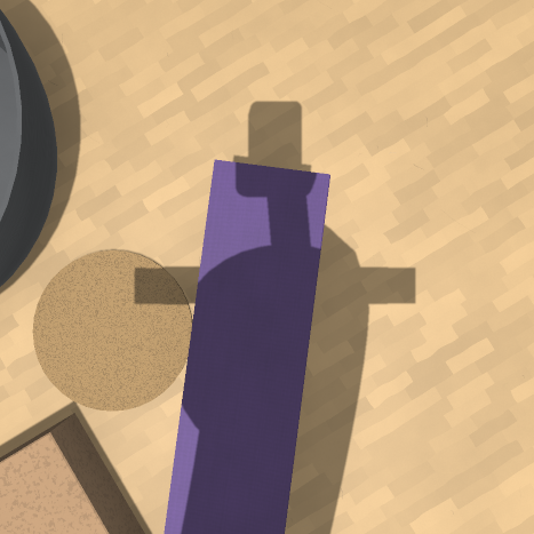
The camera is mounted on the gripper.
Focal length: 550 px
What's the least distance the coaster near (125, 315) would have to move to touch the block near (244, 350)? About 1.0 cm
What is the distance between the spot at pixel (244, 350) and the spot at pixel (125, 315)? About 14.8 cm
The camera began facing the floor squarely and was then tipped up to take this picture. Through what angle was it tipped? About 3°
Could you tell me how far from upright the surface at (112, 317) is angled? About 90°
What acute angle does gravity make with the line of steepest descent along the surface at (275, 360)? About 90°
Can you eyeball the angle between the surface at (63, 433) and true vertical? About 0°
